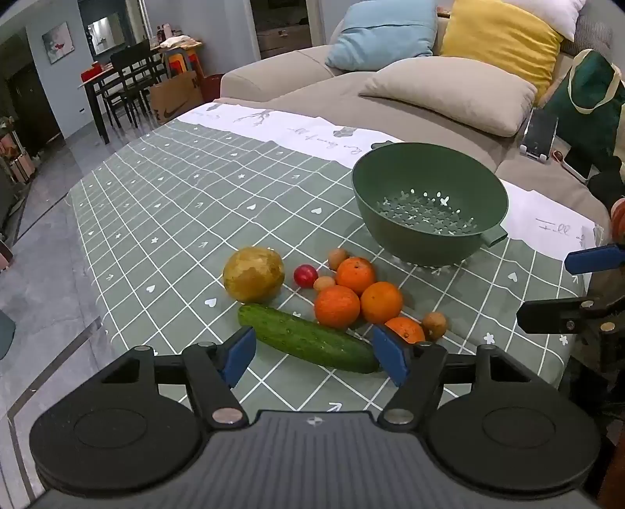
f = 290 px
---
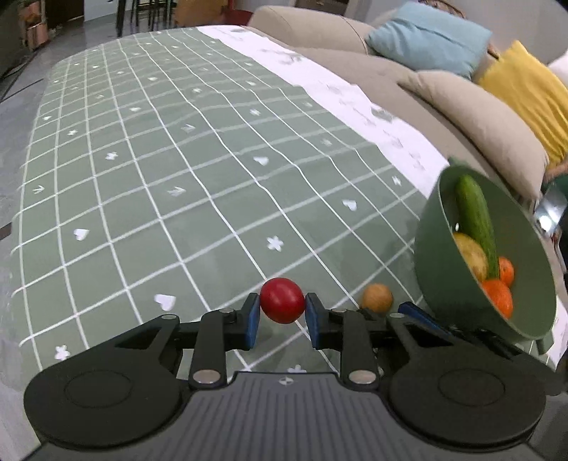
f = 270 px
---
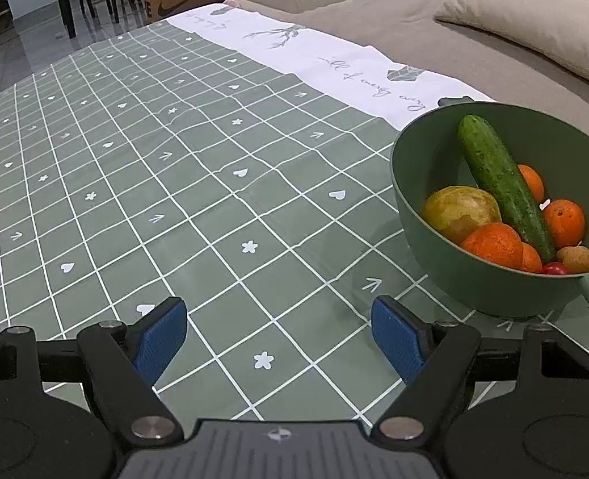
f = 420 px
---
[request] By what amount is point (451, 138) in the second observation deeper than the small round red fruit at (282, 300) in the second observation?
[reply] 317 millimetres
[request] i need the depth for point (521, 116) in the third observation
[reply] 325 millimetres
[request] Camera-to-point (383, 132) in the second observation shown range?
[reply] 383 millimetres
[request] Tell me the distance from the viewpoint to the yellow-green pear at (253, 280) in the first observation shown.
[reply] 289 millimetres
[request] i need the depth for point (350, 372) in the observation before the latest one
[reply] 63 millimetres
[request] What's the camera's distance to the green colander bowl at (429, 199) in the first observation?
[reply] 410 millimetres
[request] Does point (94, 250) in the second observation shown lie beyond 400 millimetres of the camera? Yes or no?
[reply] no
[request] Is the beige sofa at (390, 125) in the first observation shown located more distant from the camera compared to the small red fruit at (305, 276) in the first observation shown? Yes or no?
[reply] yes
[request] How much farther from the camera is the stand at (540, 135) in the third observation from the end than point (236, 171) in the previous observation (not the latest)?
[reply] 203 millimetres
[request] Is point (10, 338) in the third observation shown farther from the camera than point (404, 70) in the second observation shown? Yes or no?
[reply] no
